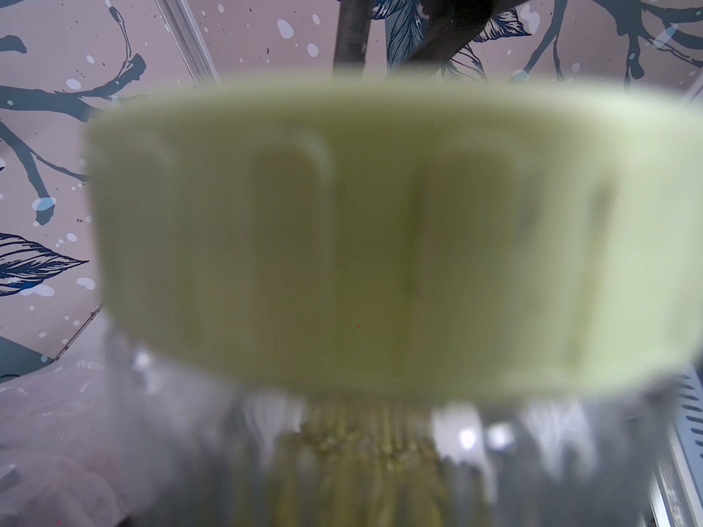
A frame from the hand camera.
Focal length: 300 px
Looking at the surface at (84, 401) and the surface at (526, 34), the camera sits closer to the surface at (84, 401).
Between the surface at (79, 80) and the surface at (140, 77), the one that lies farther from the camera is the surface at (140, 77).
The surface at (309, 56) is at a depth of 0.623m.
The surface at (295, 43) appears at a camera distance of 0.613m.
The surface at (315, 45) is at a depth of 0.605m.
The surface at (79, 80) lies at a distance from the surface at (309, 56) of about 0.401m.
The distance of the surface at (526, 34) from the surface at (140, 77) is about 0.722m.
